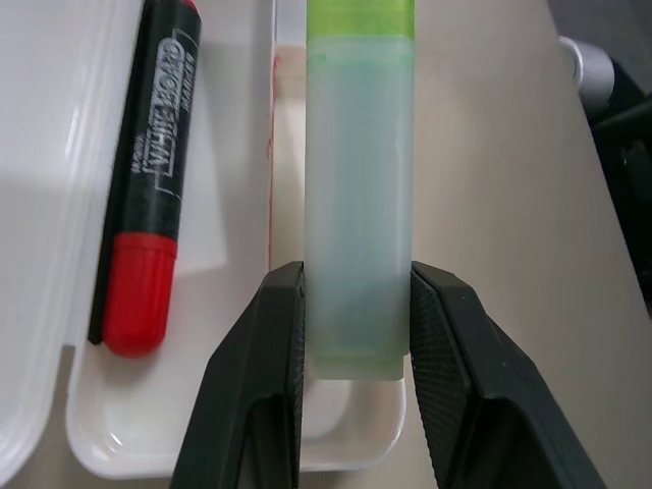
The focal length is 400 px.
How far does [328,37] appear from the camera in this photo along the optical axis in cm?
9.2

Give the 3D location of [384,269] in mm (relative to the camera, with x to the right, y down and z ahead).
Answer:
(13, 5, 90)

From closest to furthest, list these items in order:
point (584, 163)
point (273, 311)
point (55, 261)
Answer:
point (273, 311)
point (55, 261)
point (584, 163)

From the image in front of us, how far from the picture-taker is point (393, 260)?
0.090 meters

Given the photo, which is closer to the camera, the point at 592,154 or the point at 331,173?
the point at 331,173

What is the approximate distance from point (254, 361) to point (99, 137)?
0.322ft

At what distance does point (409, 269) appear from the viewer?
0.092 m

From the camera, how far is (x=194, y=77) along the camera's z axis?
0.137 m

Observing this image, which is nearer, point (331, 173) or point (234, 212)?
point (331, 173)

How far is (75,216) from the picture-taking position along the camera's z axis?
114 mm

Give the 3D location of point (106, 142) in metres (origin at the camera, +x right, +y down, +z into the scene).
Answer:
(-0.068, -0.032, 0.123)

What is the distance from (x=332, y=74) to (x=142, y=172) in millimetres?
63

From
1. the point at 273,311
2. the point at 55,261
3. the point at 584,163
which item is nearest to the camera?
the point at 273,311

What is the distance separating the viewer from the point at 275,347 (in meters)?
0.066

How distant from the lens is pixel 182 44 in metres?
0.133

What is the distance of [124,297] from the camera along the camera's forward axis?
10.8 cm

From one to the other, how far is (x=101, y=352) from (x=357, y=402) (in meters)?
0.072

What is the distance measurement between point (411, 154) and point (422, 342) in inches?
1.69

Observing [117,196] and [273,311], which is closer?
[273,311]

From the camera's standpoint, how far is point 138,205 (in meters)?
0.114

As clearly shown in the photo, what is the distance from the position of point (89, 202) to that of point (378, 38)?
9.2 centimetres

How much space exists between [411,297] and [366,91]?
0.048 m

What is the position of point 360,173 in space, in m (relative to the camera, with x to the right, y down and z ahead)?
(0.008, -0.016, 0.091)
